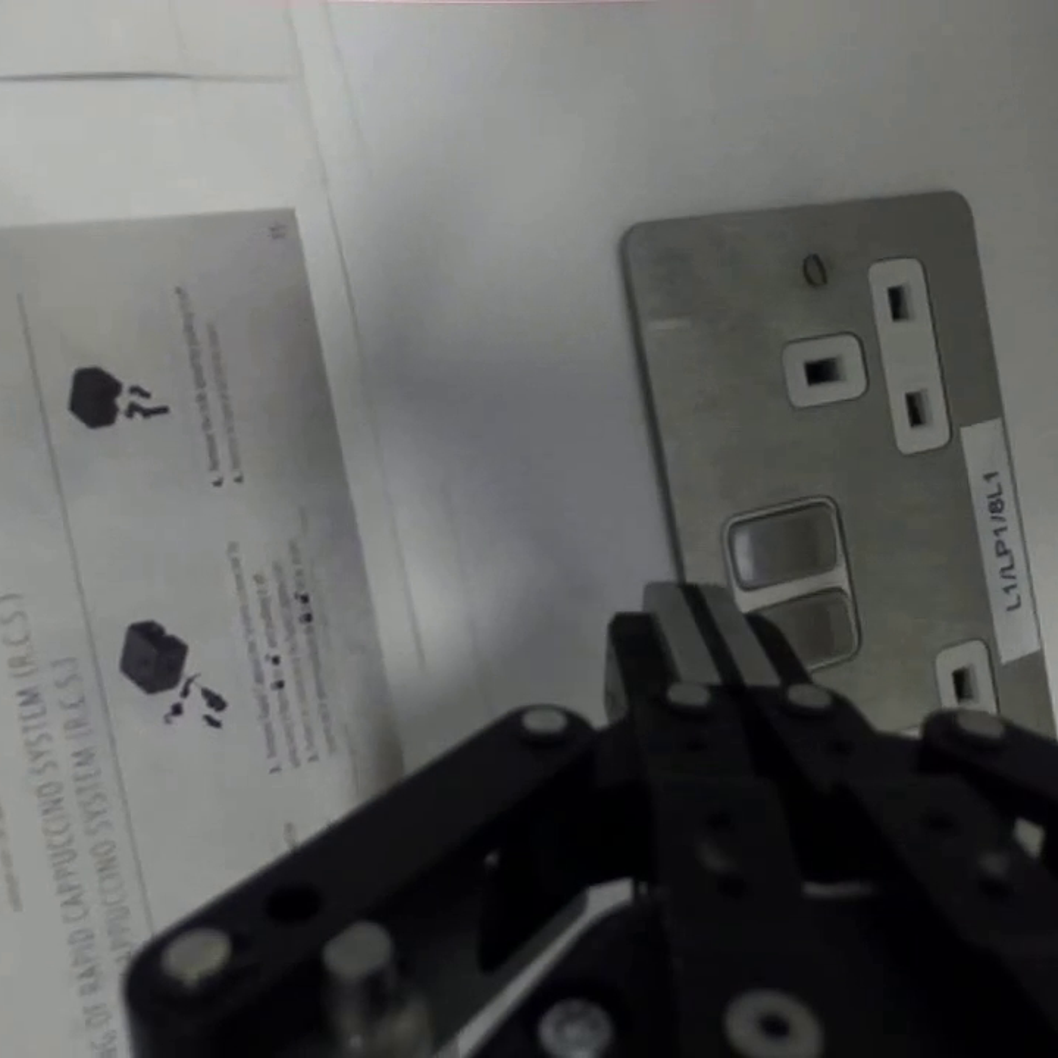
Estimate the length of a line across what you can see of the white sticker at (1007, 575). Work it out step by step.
Actual size ≈ 5.2 cm
Opposite edges: (981, 423), (1022, 658)
Size in pixels = √((1022 - 981)² + (658 - 423)²) = 239 px
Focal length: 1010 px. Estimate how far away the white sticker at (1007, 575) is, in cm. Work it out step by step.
Depth = focal length · actual size / size in pixels = 1010 · 5.2 / 239 = 22.0 cm
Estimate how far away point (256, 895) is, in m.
0.092
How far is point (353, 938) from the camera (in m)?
0.087
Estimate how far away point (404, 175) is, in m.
0.172
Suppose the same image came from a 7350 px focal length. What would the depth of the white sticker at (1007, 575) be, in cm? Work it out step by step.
Depth = focal length · actual size / size in pixels = 7350 · 5.2 / 239 = 159.9 cm
